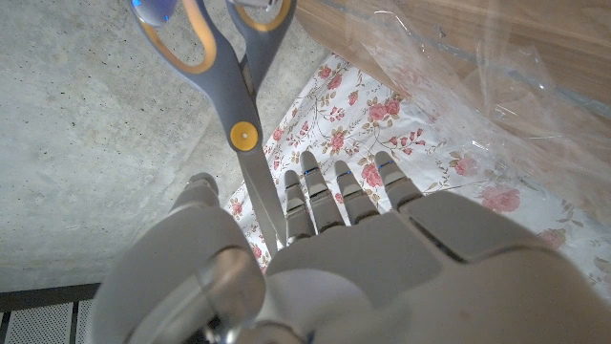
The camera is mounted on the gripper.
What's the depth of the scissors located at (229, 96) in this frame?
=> 129 millimeters
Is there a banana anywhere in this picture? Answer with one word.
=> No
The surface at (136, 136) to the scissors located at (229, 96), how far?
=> 883 millimeters
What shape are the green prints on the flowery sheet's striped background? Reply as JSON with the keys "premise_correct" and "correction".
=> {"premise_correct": false, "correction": "The background is plain white, not striped, and it is printed with reddish-pink flowers."}
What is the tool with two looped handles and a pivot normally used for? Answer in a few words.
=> Cutting paper or fabric
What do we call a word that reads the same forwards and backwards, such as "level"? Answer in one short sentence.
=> It is called a palindrome.
